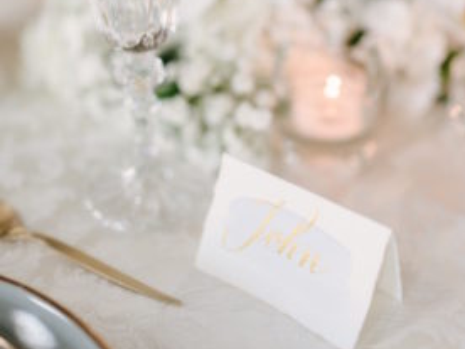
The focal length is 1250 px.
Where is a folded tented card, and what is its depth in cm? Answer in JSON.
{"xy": [297, 252], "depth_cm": 51.7}
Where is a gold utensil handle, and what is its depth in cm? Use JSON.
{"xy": [106, 270], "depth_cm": 53.8}
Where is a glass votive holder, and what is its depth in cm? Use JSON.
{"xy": [329, 95], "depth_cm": 64.3}
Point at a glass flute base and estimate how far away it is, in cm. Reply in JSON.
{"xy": [147, 196], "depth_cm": 59.6}
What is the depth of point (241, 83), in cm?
62.0
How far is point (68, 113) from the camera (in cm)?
68.8
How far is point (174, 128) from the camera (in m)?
0.645
